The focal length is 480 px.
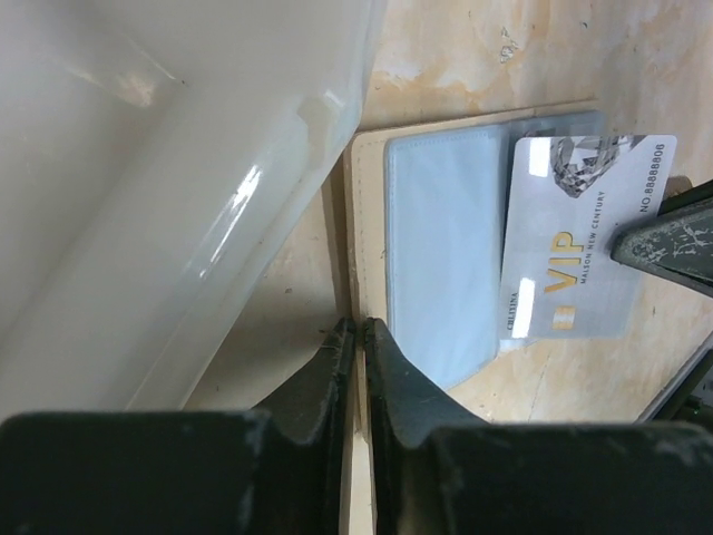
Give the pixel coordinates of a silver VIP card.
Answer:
(582,240)

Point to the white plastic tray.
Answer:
(103, 167)

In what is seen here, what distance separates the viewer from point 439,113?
0.161 m

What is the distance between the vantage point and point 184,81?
10.8 cm

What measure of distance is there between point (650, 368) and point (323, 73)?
344 mm

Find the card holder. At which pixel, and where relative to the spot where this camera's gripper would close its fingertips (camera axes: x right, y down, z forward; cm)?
(437, 256), offset (2.7, -2.3, 1.8)

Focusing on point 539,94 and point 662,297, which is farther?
point 662,297

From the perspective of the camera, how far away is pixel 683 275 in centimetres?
17.7

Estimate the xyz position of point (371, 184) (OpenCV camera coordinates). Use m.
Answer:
(0.004, -0.025, 0.143)

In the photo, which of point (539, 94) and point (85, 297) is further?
point (539, 94)

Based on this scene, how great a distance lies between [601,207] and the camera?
0.573 ft

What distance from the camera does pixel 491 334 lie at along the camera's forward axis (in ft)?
0.660

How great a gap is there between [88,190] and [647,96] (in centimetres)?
27.8

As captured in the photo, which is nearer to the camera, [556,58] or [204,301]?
[204,301]

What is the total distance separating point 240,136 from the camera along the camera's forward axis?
4.68 inches

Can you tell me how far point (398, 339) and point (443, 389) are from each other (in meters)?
0.070

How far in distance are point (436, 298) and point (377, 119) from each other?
65 mm

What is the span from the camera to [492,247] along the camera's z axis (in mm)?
187

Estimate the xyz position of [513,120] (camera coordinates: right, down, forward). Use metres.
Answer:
(0.060, -0.056, 0.182)

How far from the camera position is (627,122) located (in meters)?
0.251
